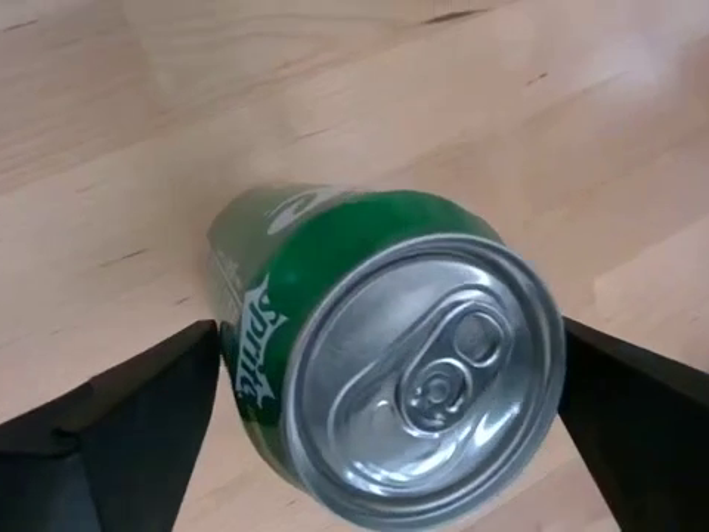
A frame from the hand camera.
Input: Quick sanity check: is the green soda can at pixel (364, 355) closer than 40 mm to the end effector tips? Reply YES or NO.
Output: YES
